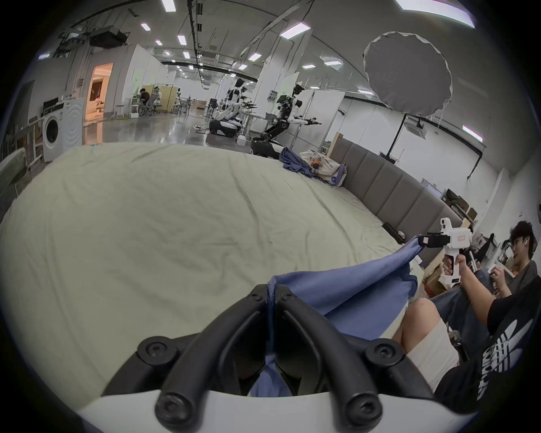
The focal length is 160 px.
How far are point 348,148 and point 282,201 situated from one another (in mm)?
909

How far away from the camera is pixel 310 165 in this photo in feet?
3.554

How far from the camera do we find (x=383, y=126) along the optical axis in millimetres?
5689

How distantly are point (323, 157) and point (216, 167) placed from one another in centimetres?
83.6

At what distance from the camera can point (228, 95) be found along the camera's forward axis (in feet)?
10.124

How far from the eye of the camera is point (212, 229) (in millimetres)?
348

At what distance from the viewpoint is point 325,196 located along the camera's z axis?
801mm

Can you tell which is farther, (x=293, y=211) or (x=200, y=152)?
(x=200, y=152)

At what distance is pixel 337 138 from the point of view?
1.181m

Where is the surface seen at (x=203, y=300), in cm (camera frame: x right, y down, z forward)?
(-10.5, 12.9, 21.3)

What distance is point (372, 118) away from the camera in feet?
19.862

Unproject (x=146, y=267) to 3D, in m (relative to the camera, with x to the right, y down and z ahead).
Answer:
(-0.211, 0.085, 0.211)

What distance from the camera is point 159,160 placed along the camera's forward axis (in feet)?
1.737

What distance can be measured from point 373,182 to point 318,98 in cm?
290.8

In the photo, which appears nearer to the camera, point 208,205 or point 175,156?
point 208,205

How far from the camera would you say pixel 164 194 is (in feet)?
1.256

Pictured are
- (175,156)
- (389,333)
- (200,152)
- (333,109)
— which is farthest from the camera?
(333,109)

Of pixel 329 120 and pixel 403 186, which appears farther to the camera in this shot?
pixel 329 120

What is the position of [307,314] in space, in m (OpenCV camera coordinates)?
(0.019, 0.051, 0.072)

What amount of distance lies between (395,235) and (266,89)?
19.936 ft

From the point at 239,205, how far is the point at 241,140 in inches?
130.89

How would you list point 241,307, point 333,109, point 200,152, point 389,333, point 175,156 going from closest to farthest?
point 241,307, point 389,333, point 175,156, point 200,152, point 333,109

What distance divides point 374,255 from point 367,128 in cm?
887.6
